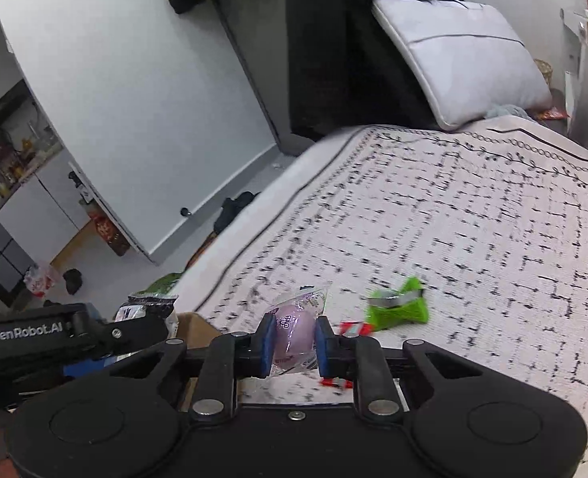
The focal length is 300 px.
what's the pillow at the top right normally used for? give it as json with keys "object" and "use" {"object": "pillow", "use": "resting your head on"}
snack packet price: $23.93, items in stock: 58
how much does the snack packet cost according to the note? the snack packet costs $23.93.
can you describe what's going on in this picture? a black gripper with blue tips is holding a small purple and clear package over a bed with a white and dark patterned cover. a green packet and a red one are lying on the bed, with a pillow at the far end. off to the left there's a white panel and what looks like a kitchen area.
What's the z-distance of the bedspread @ (468, 209) from the camera? A rough figure will do. 311 millimeters
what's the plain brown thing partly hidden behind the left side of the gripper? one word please box
What's the camera depth reading for the surface at (99, 93)? A rough figure will do. 899 millimeters
